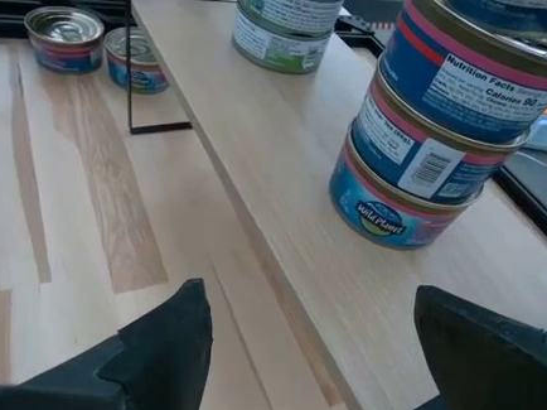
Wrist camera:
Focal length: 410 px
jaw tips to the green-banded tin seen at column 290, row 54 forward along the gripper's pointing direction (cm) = 26.5
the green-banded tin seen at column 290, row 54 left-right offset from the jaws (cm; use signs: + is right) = -0.3
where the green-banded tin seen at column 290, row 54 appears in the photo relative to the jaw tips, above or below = above
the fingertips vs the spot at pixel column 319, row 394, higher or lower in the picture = higher
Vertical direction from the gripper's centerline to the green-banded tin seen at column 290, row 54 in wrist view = up
